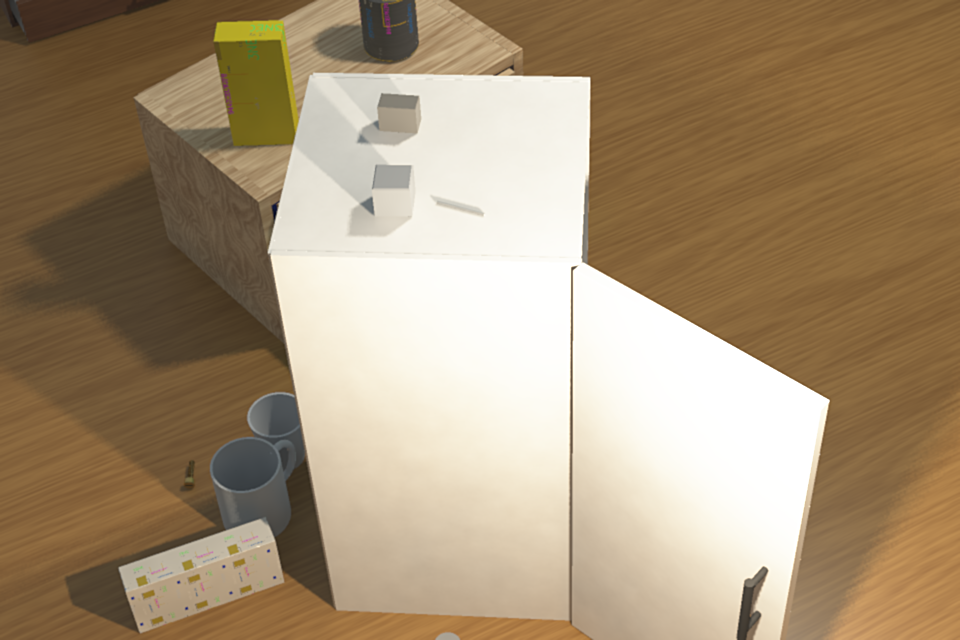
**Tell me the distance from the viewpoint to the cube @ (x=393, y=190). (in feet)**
approx. 5.2 feet

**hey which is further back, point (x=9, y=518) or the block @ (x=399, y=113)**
point (x=9, y=518)

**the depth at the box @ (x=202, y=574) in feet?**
approx. 6.6 feet

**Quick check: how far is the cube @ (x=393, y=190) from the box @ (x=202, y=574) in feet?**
approx. 2.1 feet

